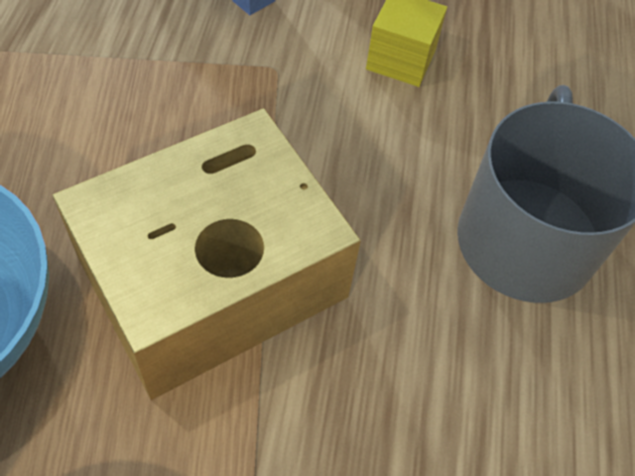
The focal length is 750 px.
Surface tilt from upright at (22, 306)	48 deg
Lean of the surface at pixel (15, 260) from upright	43 deg
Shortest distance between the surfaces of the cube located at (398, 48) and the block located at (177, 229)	0.130 metres
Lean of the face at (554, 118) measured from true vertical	0 deg
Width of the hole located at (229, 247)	0.038 metres
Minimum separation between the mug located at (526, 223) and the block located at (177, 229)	0.083 metres
